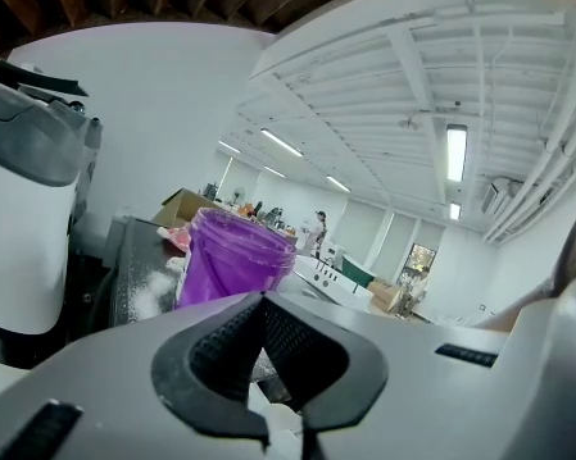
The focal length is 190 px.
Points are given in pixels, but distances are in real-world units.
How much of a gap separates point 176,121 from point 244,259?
4.754ft

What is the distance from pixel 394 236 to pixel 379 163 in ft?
7.997

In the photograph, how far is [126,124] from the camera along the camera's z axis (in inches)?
35.29

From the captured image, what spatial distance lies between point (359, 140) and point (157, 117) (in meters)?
3.069

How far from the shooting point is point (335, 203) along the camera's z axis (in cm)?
533.7

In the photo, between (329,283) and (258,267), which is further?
(329,283)

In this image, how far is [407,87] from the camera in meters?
1.505

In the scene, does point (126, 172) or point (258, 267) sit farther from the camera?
point (126, 172)

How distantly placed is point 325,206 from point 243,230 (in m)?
5.153

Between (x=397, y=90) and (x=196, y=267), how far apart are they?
2.383 m

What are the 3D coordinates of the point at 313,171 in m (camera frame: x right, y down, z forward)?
(0.710, -1.558, 5.015)

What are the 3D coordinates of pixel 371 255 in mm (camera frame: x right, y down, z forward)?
(2238, 723, 5176)

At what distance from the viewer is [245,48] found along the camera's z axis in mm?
1180

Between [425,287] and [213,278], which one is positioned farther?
[425,287]

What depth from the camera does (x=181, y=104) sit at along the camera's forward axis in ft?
3.592

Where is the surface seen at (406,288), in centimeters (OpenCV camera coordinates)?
(296.0, 154.2, 462.4)

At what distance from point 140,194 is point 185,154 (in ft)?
1.549

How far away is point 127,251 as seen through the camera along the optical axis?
0.330 meters

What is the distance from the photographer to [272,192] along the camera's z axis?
220.41 inches

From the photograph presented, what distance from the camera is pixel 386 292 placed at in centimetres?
427.0

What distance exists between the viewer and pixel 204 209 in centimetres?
29.3

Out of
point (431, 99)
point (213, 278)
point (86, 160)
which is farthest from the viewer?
point (431, 99)

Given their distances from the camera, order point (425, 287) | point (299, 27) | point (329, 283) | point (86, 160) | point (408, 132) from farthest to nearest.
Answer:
point (425, 287), point (329, 283), point (408, 132), point (299, 27), point (86, 160)
